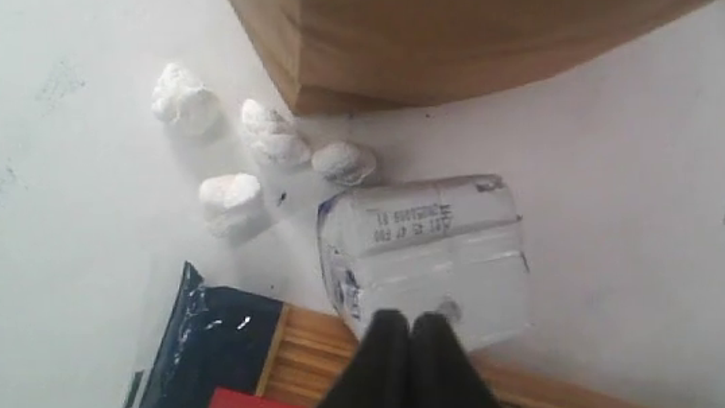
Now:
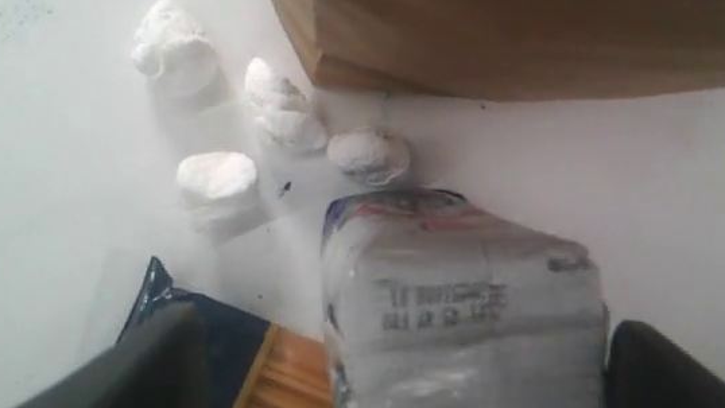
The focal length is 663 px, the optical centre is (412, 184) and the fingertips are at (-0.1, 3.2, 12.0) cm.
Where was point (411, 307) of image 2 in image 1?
[391, 225]
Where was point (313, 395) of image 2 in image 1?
[326, 350]
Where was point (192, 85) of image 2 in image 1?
[201, 125]
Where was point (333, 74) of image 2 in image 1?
[309, 103]
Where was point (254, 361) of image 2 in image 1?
[275, 331]
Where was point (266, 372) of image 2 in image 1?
[286, 337]
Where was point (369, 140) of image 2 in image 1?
[343, 148]
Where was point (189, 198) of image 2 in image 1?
[210, 210]
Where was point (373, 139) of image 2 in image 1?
[346, 147]
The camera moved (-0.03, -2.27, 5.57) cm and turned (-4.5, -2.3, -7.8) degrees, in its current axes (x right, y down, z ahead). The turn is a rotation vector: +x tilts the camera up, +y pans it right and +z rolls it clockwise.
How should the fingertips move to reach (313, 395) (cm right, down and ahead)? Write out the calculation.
Same point in image 1: (326, 350)
Lens distortion: small
With the camera's turn undone = (326, 350) rotated by (4.5, 2.3, 7.8) degrees = (336, 284)
Parallax in y = 284 − 395 = -111 px
Pixels from centre = 284 − 184 = 100 px
Depth = (focal length × move down − pixels from centre × move ahead) ÷ parallax = (663 × (-2.27) − 100 × 5.57) ÷ (-111) = (-1505.01 − 557) ÷ (-111) = -2062.01 ÷ (-111) = 18.6 cm
Right of the camera = (x − centre x) × depth ÷ focal length = (313 − 412) × 18.6 ÷ 663 = -2.8 cm
Down from the camera = (y − centre y) × depth ÷ focal length = (395 − 184) × 18.6 ÷ 663 = 5.9 cm
From the fingertips = (right, down, depth) − fingertips = (-2.8, 5.9, 18.6) − (-0.1, 3.2, 12.0) = (-2.7, 2.7, 6.6) cm
Between the fingers? no
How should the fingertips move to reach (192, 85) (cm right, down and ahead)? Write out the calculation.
Same point in image 1: (201, 125)
Lens distortion: small
With the camera's turn undone = (201, 125) rotated by (4.5, 2.3, 7.8) degrees = (241, 47)
Parallax in x = 241 − 192 = 49 px
Pixels from centre = 241 − 412 = -171 px
Depth = (focal length × move right − pixels from centre × move ahead) ÷ parallax = (663 × (-0.03) − (-171) × 5.57) ÷ 49 = (-19.89 − (-952.47)) ÷ 49 = 932.58 ÷ 49 = 19.0 cm
Right of the camera = (x − centre x) × depth ÷ focal length = (192 − 412) × 19.0 ÷ 663 = -6.3 cm
Down from the camera = (y − centre y) × depth ÷ focal length = (85 − 184) × 19.0 ÷ 663 = -2.8 cm
From the fingertips = (right, down, depth) − fingertips = (-6.3, -2.8, 19.0) − (-0.1, 3.2, 12.0) = (-6.2, -6.0, 7.0) cm
Between the fingers? no
